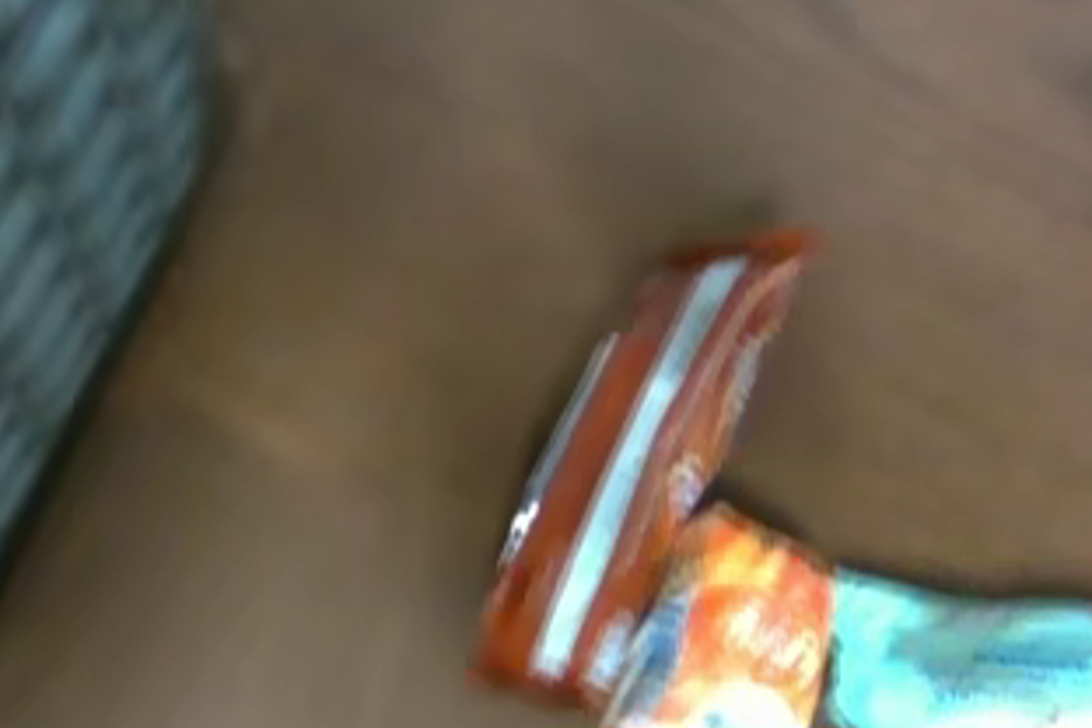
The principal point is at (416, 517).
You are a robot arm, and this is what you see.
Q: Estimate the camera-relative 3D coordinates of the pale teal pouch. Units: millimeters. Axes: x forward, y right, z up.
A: (324, 170, -54)
